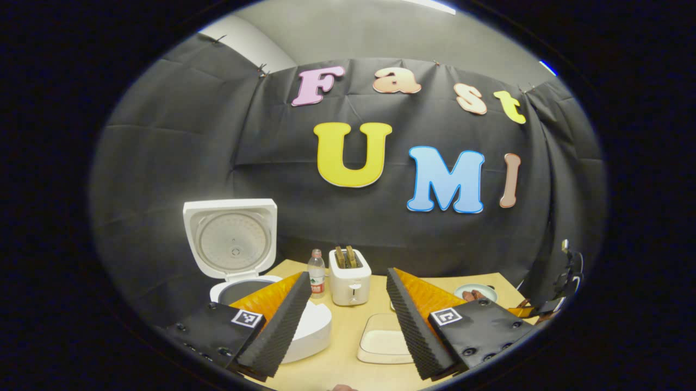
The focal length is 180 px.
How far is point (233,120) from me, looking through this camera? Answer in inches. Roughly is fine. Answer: About 30 inches
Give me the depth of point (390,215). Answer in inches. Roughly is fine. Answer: About 29 inches
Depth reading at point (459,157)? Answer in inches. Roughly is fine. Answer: About 26 inches
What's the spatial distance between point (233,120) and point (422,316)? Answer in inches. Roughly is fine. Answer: About 46 inches
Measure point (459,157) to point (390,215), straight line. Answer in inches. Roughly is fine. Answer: About 18 inches
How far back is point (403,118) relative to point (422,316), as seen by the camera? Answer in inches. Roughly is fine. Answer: About 25 inches
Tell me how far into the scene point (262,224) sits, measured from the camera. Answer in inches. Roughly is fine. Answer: About 17 inches
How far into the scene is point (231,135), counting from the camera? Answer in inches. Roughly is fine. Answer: About 31 inches
